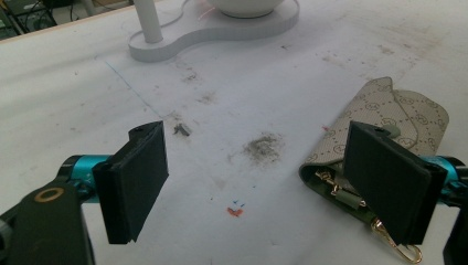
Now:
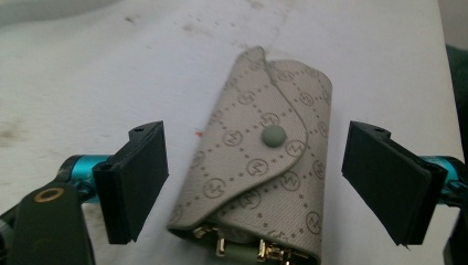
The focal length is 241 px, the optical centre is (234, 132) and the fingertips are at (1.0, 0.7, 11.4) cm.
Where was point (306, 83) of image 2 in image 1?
[424, 109]
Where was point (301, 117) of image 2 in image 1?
[415, 126]
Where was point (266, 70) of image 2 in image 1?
[392, 92]
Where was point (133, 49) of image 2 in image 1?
[284, 66]
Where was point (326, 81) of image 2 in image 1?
[443, 112]
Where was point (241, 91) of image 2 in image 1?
[368, 102]
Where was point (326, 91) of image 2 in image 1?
[441, 119]
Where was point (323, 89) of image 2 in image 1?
[439, 118]
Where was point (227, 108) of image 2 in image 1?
[356, 110]
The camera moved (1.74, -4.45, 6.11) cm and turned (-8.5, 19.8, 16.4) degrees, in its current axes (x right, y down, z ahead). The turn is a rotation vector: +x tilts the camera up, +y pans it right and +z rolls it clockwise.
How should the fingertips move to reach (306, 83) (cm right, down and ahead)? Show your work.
Match in image 1: (424, 109)
Lens distortion: small
Corrected for the turn = (424, 109) rotated by (8.5, -19.8, -16.4) degrees = (303, 44)
Disparity in y = 44 − 83 = -39 px
Pixels from centre = 44 − 132 = -88 px
Depth = (focal length × move down − pixels from centre × move ahead) / disparity = (241 × (-4.45) − (-88) × 6.11) / (-39) = (-1072.45 − (-537.68)) / (-39) = -534.77 / (-39) = 13.7 cm
Right of the camera = (x − centre x) × depth / focal length = (306 − 234) × 13.7 / 241 = 4.1 cm
Down from the camera = (y − centre y) × depth / focal length = (83 − 132) × 13.7 / 241 = -2.8 cm
From the fingertips = (right, down, depth) − fingertips = (4.1, -2.8, 13.7) − (1.0, 0.7, 11.4) = (3.1, -3.5, 2.3) cm
Between the fingers? no
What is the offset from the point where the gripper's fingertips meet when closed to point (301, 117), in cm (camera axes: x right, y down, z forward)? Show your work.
Match in image 1: (415, 126)
Lens distortion: small
Corrected for the turn = (415, 126) rotated by (8.5, -19.8, -16.4) degrees = (300, 61)
Disparity in y = 61 − 117 = -56 px
Pixels from centre = 61 − 132 = -71 px
Depth = (focal length × move down − pixels from centre × move ahead) / disparity = (241 × (-4.45) − (-71) × 6.11) / (-56) = (-1072.45 − (-433.81)) / (-56) = -638.64 / (-56) = 11.4 cm
Right of the camera = (x − centre x) × depth / focal length = (301 − 234) × 11.4 / 241 = 3.2 cm
Down from the camera = (y − centre y) × depth / focal length = (117 − 132) × 11.4 / 241 = -0.7 cm
From the fingertips = (right, down, depth) − fingertips = (3.2, -0.7, 11.4) − (1.0, 0.7, 11.4) = (2.2, -1.4, 0.0) cm
Between the fingers? maybe
